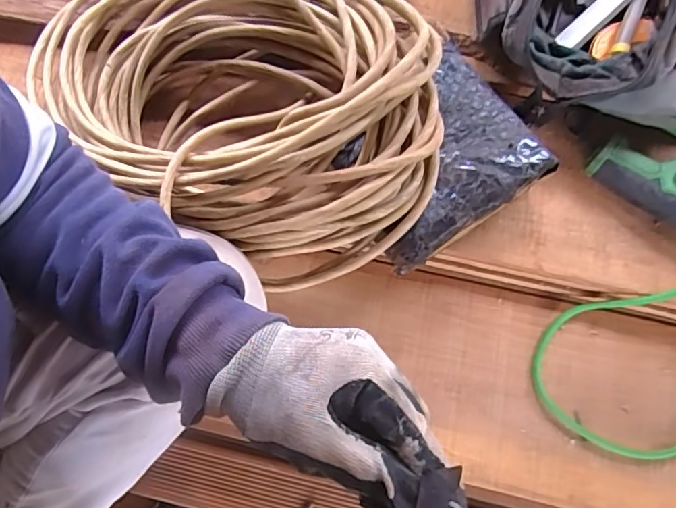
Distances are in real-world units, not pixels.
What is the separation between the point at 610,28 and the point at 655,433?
15.54 inches

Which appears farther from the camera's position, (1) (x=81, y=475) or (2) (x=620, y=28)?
(2) (x=620, y=28)

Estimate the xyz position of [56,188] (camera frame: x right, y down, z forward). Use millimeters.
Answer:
(-188, -44, 317)

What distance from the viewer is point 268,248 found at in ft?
1.470

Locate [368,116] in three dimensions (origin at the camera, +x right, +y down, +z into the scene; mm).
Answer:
(22, -110, 416)

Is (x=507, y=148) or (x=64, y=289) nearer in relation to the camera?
(x=64, y=289)

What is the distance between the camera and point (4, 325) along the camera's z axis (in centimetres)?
27.6

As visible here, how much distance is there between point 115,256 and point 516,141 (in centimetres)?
36.6

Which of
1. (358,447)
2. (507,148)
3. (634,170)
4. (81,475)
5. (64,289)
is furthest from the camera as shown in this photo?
(634,170)

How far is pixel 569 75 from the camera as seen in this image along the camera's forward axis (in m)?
0.518

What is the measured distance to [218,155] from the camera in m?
0.407

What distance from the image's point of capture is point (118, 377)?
36.6cm

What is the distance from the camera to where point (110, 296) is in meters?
0.293

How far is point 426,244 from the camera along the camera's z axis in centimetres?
46.0

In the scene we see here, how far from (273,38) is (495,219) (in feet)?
0.932

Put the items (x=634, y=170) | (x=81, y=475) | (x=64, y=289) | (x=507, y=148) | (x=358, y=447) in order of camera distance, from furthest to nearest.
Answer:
(x=634, y=170)
(x=507, y=148)
(x=81, y=475)
(x=64, y=289)
(x=358, y=447)

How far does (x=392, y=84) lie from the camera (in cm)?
40.6

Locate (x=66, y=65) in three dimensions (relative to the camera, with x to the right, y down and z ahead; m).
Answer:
(-0.280, -0.194, 0.493)

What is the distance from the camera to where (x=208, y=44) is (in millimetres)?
501

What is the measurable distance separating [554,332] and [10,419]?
513mm

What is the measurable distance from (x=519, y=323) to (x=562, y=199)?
13.3 cm

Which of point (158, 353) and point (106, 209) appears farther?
point (106, 209)

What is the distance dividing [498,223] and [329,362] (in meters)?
0.333
